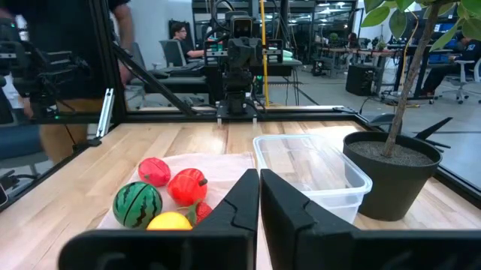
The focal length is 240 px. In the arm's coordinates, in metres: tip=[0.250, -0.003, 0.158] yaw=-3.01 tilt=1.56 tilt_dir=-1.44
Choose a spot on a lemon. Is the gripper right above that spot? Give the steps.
Lemon: at (170, 220)
Where the gripper would land: below the image
Error right in the image ~ -0.090 m
Error up in the image ~ 0.135 m
Image right, in the arm's axes = (cos(yaw), sin(yaw)) = (cos(-3.01), sin(-3.01)) = (-0.991, -0.131)
Image up, in the arm's axes = (-sin(yaw), cos(yaw)) = (0.131, -0.991)
Move = error right * image right + error up * image up = -0.090 * (-0.991, -0.131) + 0.135 * (0.131, -0.991) = (0.107, -0.122) m
Target = tip + move = (0.250, -0.003) + (0.107, -0.122) = (0.357, -0.125) m
Distance to move = sqrt(0.107**2 + (-0.122)**2) = 0.162 m
Lined up (within 0.02 m)? 0.162 >= 0.02, so no
